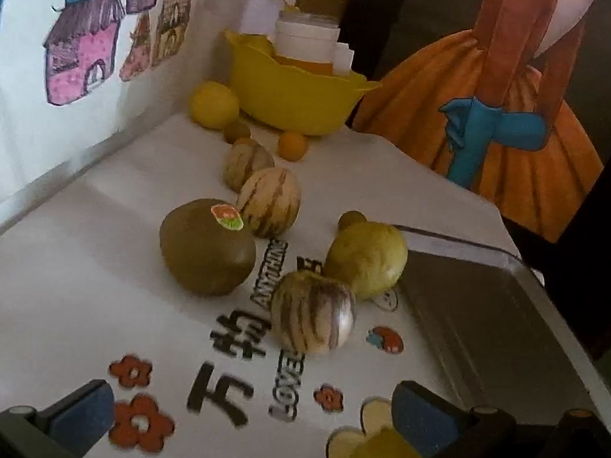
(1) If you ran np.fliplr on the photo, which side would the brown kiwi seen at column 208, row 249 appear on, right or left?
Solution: Right.
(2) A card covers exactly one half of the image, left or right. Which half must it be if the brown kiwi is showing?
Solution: Right.
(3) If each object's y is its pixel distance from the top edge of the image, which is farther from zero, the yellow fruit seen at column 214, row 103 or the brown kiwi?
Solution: The brown kiwi.
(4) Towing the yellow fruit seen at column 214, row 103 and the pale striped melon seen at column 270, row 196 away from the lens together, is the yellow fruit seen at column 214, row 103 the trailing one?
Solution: No.
